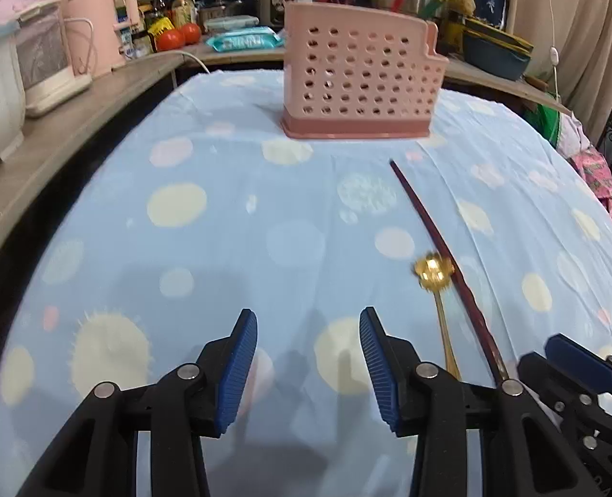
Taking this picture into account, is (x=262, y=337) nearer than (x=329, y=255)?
Yes

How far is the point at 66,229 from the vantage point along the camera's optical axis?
20.5 centimetres

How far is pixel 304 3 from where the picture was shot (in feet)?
0.644

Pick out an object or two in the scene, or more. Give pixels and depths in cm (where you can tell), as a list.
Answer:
- wooden shelf [42, 151]
- pink perforated utensil holder [362, 74]: 25.4 cm
- gold flower-bowl spoon [435, 272]: 18.4 cm
- pink kettle [99, 29]: 37.0 cm

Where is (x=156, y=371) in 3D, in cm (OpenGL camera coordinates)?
(-8.3, -6.9, -13.9)

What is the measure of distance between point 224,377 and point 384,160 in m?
0.258

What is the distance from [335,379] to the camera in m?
0.145

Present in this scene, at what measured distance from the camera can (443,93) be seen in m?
0.464

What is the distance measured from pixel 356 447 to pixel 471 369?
0.081 metres

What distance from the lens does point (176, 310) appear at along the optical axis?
0.166 m

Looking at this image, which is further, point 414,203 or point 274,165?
point 274,165

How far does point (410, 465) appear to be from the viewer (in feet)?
0.367

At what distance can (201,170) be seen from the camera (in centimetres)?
25.5

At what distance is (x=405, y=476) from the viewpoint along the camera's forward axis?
108 mm

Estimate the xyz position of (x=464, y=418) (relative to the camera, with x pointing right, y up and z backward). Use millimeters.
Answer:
(39, -42, -56)

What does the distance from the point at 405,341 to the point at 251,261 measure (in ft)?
0.408

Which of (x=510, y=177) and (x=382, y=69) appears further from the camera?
(x=510, y=177)

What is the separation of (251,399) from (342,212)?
15.0cm
